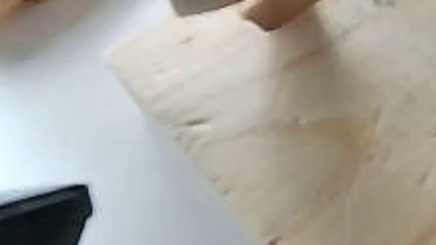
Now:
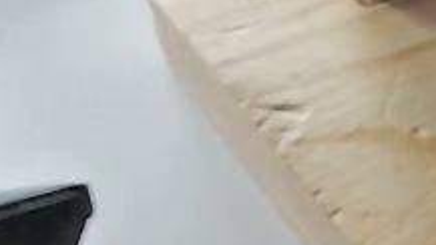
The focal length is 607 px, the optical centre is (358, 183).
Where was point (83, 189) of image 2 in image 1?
on the gripper
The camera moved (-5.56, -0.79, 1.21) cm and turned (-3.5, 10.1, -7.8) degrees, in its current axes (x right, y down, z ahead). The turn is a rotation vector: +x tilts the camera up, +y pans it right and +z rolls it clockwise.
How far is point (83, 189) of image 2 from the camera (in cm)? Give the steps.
Same point in image 1: it moves with the camera, so can't triangulate
Estimated depth: about 9.1 cm
